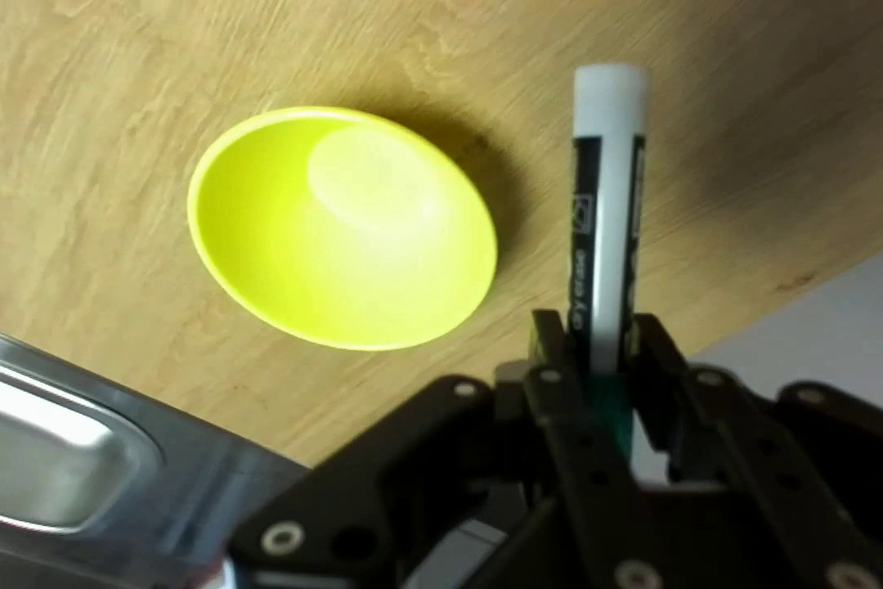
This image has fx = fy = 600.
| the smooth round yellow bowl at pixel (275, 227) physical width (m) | 0.166 |
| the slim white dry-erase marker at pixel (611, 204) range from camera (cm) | 14.0 |
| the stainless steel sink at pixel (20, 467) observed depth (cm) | 67.4 |
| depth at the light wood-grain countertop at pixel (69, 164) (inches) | 15.5 |
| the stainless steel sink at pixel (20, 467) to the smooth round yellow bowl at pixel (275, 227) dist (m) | 0.542 |
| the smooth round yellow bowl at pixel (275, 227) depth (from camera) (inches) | 14.7 |
